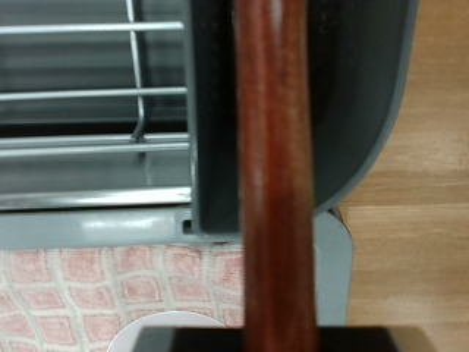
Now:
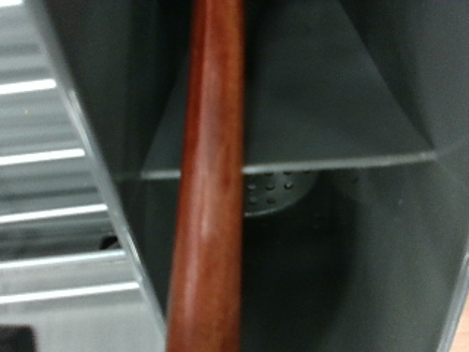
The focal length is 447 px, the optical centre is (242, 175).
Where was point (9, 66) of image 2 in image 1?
out of view
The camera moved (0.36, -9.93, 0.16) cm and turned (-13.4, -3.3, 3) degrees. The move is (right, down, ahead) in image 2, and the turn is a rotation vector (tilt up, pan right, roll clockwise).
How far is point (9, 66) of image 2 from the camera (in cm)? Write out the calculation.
Same point in image 1: out of view, so can't triangulate
Estimated depth ≈ 17.5 cm
